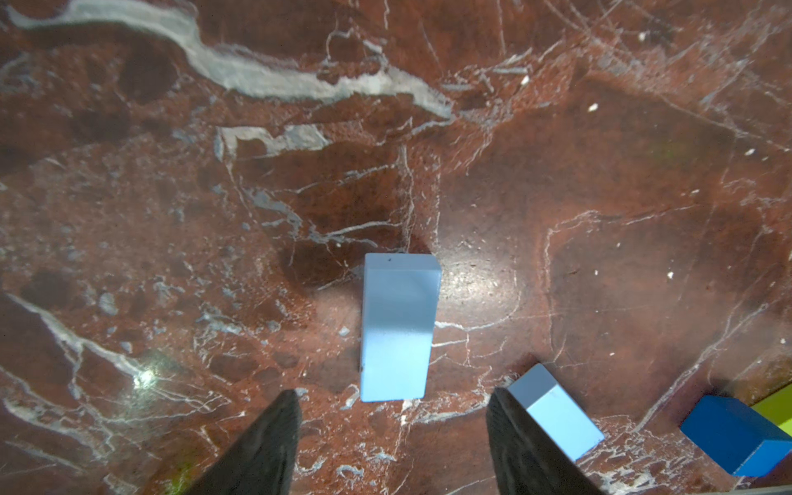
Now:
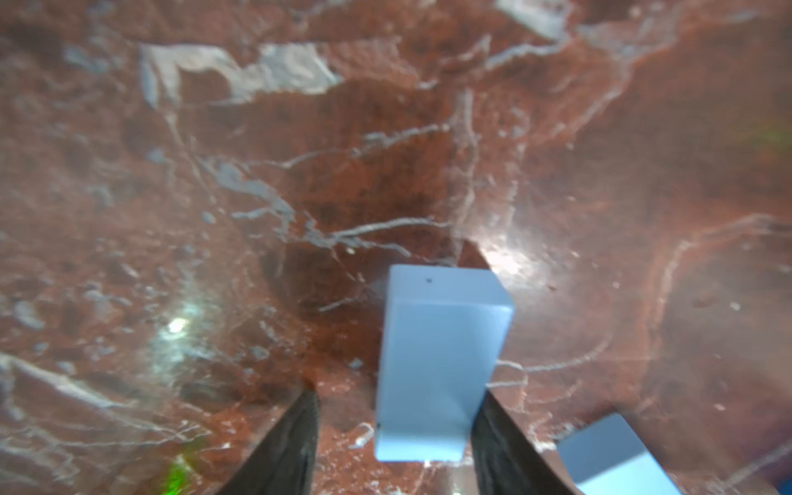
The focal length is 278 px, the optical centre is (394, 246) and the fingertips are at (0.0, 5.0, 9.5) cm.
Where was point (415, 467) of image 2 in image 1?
[394, 426]
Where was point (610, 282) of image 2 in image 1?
[510, 259]
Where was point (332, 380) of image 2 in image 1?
[327, 346]
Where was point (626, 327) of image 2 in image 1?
[529, 292]
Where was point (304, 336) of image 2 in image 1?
[306, 310]
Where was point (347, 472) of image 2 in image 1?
[339, 434]
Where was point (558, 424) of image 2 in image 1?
[499, 377]
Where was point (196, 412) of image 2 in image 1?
[221, 382]
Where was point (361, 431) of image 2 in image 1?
[350, 392]
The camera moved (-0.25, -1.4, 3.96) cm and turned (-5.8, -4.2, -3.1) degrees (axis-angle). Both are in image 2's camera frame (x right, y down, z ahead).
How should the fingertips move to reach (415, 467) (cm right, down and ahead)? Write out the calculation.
Same point in image 1: (394, 426)
Lens distortion: small
With the camera's turn undone = (394, 426) rotated by (5.8, 4.2, 3.1) degrees = (405, 389)
Disparity in y = 389 - 467 = -78 px
Pixels from centre = 389 - 246 = 143 px
Depth = (focal length * move down - pixels from centre * move ahead) / disparity = (278 * (-1.4) - 143 * 3.96) / (-78) = (-389.2 - 566.28) / (-78) = -955.48 / (-78) = 12.2 cm
Right of the camera: about 0.9 cm
Down from the camera: about 9.1 cm
Offset = (right, down, depth) - fingertips = (0.9, 9.1, 12.2) - (0.0, 5.0, 9.5) = (0.9, 4.1, 2.7) cm
Would the fingertips close on that exact spot? no
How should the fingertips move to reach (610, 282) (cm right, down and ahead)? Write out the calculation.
Same point in image 1: (510, 259)
Lens distortion: small
With the camera's turn undone = (510, 259) rotated by (5.8, 4.2, 3.1) degrees = (534, 238)
Disparity in x = 534 - 610 = -76 px
Pixels from centre = 534 - 394 = 140 px
Depth = (focal length * move right - pixels from centre * move ahead) / disparity = (278 * (-0.25) - 140 * 3.96) / (-76) = (-69.5 - 554.4) / (-76) = -623.9 / (-76) = 8.2 cm
Right of the camera = (x - centre x) * depth / focal length = (610 - 394) * 8.2 / 278 = 6.4 cm
Down from the camera = (y - centre y) * depth / focal length = (282 - 246) * 8.2 / 278 = 1.1 cm
Offset = (right, down, depth) - fingertips = (6.4, 1.1, 8.2) - (0.0, 5.0, 9.5) = (6.4, -3.9, -1.3) cm
Would the fingertips close on that exact spot? no
